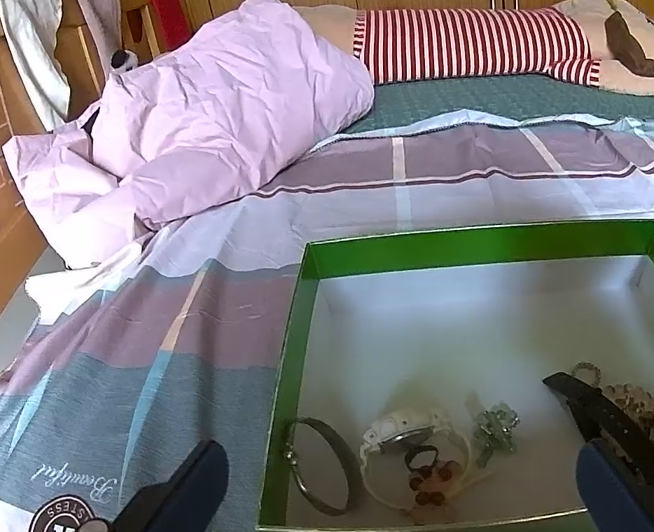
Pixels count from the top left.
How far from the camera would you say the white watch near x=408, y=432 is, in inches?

about 8.9 in

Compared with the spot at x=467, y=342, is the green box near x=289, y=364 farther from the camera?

no

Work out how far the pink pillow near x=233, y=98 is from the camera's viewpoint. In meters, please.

about 0.564 m

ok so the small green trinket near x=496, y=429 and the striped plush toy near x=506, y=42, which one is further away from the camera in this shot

the striped plush toy

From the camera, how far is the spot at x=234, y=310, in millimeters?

about 397 mm

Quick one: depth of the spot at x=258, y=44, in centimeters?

about 62.4 cm

